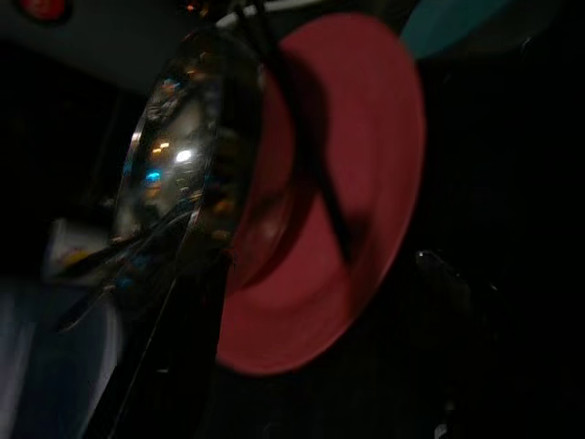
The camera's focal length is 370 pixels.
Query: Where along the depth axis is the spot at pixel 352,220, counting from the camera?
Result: ~192 millimetres.
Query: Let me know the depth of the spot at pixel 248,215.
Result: ~169 millimetres.
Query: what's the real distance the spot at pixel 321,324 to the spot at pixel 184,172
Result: ~134 millimetres.
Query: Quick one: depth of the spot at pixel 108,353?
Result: ~385 millimetres.
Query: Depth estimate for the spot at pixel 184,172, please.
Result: ~244 millimetres.
